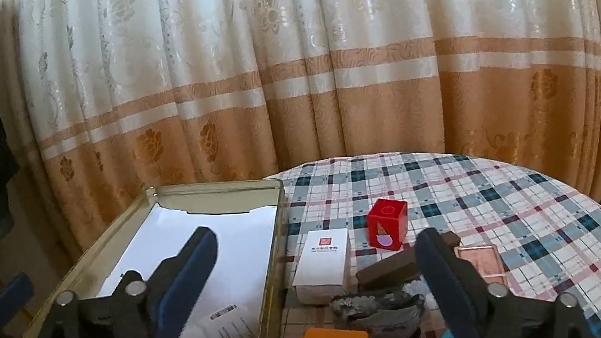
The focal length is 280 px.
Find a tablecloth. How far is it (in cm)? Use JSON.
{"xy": [517, 200], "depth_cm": 26.6}
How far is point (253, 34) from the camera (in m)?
0.48
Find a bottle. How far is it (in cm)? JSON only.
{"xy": [230, 334], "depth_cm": 14.3}
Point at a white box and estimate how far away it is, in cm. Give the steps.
Pixel: (323, 263)
Endpoints: (296, 266), (350, 267)
Apparent size = sqrt((350 - 296)**2 + (267 - 266)**2) = 54 px
Actual size ~ 4.5 cm
Depth = focal length * actual size / apparent size = 280 * 4.5 / 54 = 23.3 cm
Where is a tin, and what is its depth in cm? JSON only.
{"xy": [216, 194], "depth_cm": 34.9}
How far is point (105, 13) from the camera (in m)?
0.45
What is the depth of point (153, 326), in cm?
5.7
